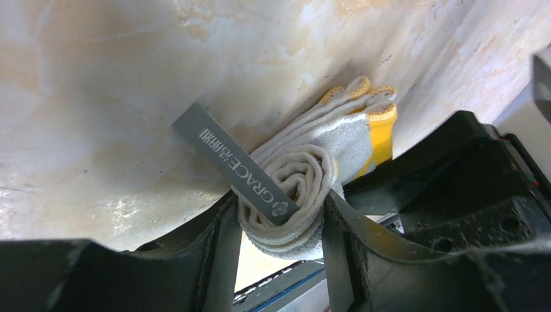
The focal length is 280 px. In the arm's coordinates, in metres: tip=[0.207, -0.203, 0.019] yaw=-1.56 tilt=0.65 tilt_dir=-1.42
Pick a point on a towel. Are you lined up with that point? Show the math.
Towel: pixel (331, 145)
Spot straight below the gripper: (264, 176)
Gap right in the picture: about 0.031 m
Gap up in the picture: about 0.019 m
Picture right, in the arm's axes = (cos(yaw), sin(yaw)) = (cos(-1.56), sin(-1.56)) = (0.011, -1.000)
Picture up, in the arm's axes = (-sin(yaw), cos(yaw)) = (1.000, 0.011)
Move = gap right * picture right + gap up * picture up = 0.031 * (0.011, -1.000) + 0.019 * (1.000, 0.011) = (0.019, -0.031) m
Goal = tip + move = (0.207, -0.203) + (0.019, -0.031) = (0.226, -0.234) m
Length of the move = sqrt(0.019^2 + (-0.031)^2) = 0.036 m
Lined up (within 0.02 m)? 0.036 >= 0.02, so no
